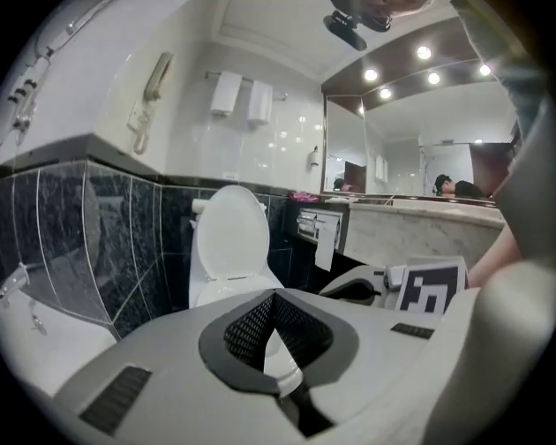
How far away from the viewer does the lid sit? Tell me briefly. If it isn't there, say 'N/A'. -> Estimated at 24.4 inches.
Tell me how far it is between pixel (221, 139) and pixel (294, 248). Tell me briefly. -> About 38.3 inches, straight-line.
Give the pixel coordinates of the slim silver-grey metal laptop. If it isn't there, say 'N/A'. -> N/A
